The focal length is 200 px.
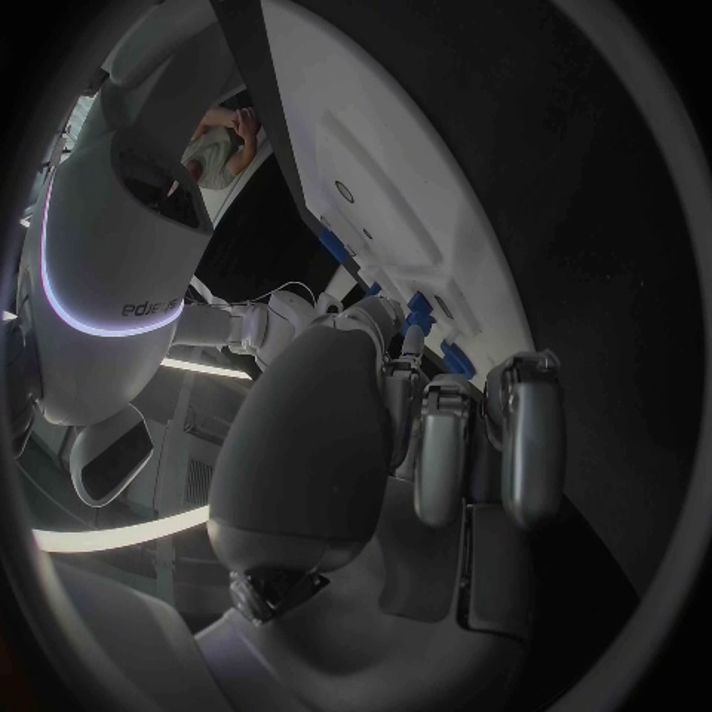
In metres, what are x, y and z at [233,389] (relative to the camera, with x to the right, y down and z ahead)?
(-1.985, 0.407, 2.817)

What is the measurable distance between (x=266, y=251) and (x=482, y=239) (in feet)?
4.806

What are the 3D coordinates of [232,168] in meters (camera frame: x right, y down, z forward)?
(-0.698, -0.831, 0.790)

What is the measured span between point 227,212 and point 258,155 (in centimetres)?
41.5

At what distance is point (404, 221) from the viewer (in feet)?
0.325

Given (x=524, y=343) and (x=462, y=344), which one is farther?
(x=462, y=344)

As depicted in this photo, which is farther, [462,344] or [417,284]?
[462,344]

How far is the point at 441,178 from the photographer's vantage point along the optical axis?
6.4 centimetres

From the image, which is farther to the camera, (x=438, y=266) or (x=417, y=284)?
(x=417, y=284)

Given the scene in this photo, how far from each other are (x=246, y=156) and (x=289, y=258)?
0.615 metres

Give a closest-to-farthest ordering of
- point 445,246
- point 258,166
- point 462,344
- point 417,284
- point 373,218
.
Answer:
point 445,246 < point 373,218 < point 417,284 < point 462,344 < point 258,166

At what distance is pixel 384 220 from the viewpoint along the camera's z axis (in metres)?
0.116

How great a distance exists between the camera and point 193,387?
2262 millimetres

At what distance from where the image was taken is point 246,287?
126.2cm

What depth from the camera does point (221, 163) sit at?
2.478ft

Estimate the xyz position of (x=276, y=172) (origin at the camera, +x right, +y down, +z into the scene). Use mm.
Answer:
(-571, -1020, 1105)

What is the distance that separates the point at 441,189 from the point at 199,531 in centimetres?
210.0

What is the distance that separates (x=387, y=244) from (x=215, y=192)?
156.5cm

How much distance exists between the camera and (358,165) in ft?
0.287

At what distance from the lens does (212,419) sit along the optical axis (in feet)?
7.617

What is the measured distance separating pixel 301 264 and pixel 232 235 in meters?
0.535

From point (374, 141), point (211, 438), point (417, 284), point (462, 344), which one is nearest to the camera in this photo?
point (374, 141)

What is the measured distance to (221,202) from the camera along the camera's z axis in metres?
1.042
